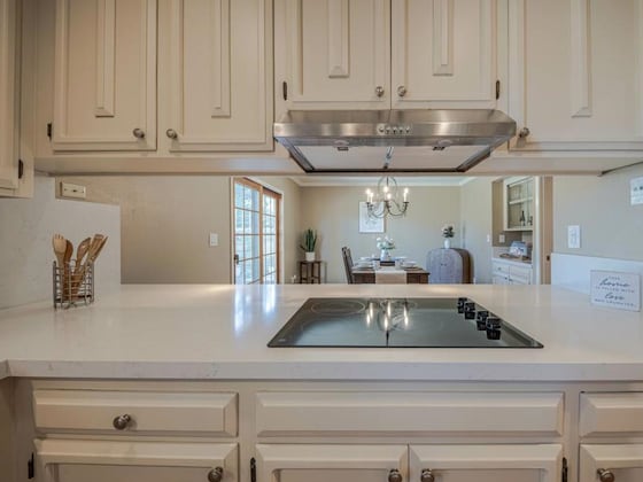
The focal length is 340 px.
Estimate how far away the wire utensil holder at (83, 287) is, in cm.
134.5
